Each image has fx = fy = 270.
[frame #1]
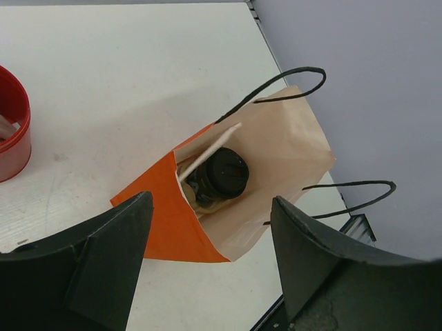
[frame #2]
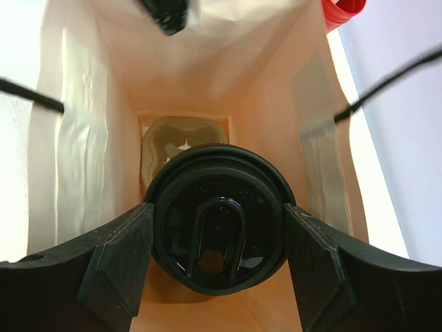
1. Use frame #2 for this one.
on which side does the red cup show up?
Right
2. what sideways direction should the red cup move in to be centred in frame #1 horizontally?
Right
